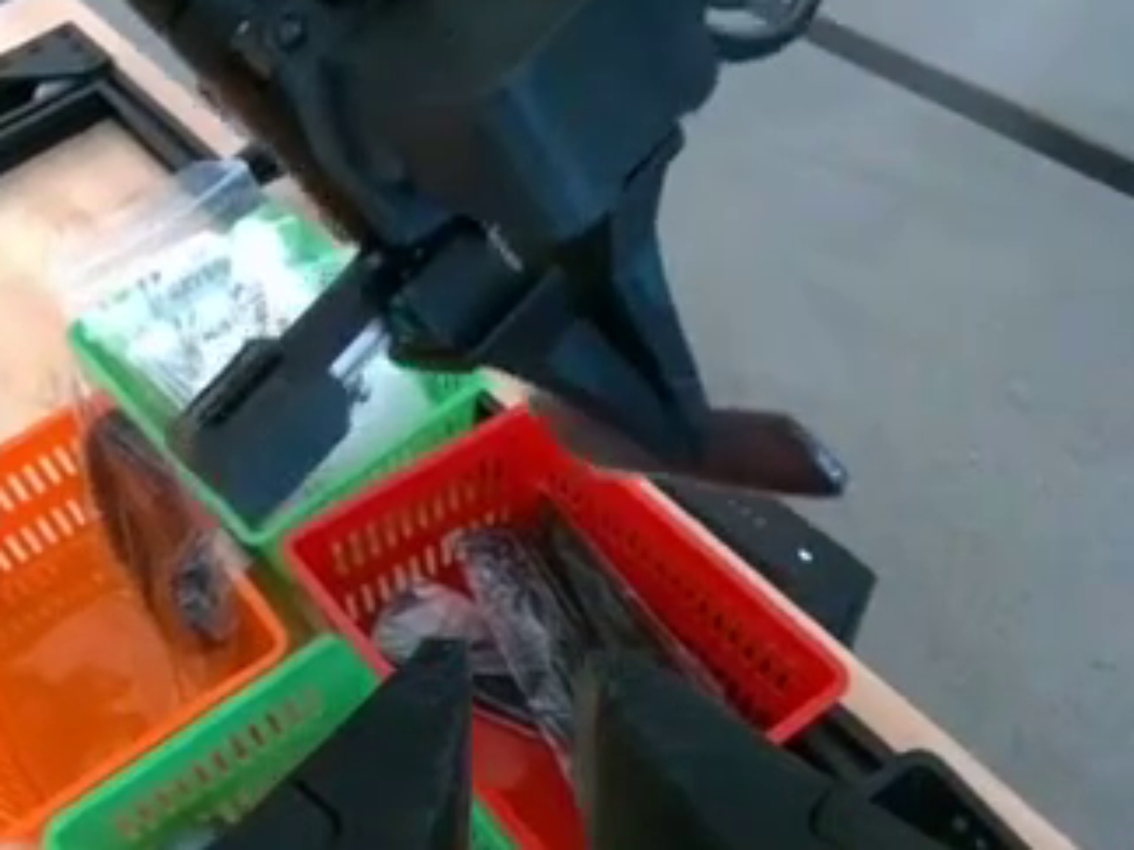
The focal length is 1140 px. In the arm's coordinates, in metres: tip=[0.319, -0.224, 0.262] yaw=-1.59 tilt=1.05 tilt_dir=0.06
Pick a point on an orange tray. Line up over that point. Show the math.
Orange tray: at (54, 683)
Spot straight below the gripper: below the picture
Offset right in the picture: about -0.189 m
Offset up in the picture: about 0.161 m
Picture right, in the arm's axes = (cos(yaw), sin(yaw)) = (cos(-1.59), sin(-1.59)) = (-0.019, -1.000)
Picture up, in the arm's axes = (-sin(yaw), cos(yaw)) = (1.000, -0.019)
Move = offset right * picture right + offset up * picture up = -0.189 * (-0.019, -1.000) + 0.161 * (1.000, -0.019) = (0.165, 0.186) m
Goal = tip + move = (0.319, -0.224) + (0.165, 0.186) = (0.484, -0.038) m
Distance to move = sqrt(0.165^2 + 0.186^2) = 0.249 m
Lined up to begin with (within 0.02 m)? 0.249 >= 0.02, so no
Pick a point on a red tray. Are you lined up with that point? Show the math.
Red tray: at (365, 550)
Spot straight below the gripper: below the picture
Offset right in the picture: about -0.061 m
Offset up in the picture: about 0.182 m
Picture right, in the arm's axes = (cos(yaw), sin(yaw)) = (cos(-1.59), sin(-1.59)) = (-0.019, -1.000)
Picture up, in the arm's axes = (-sin(yaw), cos(yaw)) = (1.000, -0.019)
Move = offset right * picture right + offset up * picture up = -0.061 * (-0.019, -1.000) + 0.182 * (1.000, -0.019) = (0.183, 0.058) m
Goal = tip + move = (0.319, -0.224) + (0.183, 0.058) = (0.502, -0.166) m
Distance to move = sqrt(0.183^2 + 0.058^2) = 0.192 m
Lined up (within 0.02 m)? 0.192 >= 0.02, so no
